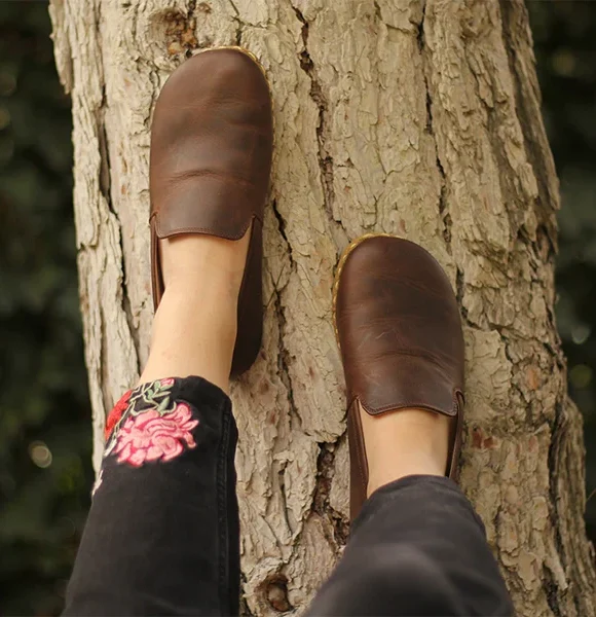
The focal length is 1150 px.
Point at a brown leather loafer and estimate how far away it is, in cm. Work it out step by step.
Pixel: (215, 171)
Opposite edges: (209, 50), (233, 374)
Apparent size = √((233 − 209)² + (374 − 50)²) = 325 px
True size ≈ 24.5 cm
Distance = focal length × true size ÷ apparent size = 1150 × 24.5 ÷ 325 = 86.7 cm
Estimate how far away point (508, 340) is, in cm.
87.9
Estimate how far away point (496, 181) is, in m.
0.882
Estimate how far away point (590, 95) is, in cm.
113.6
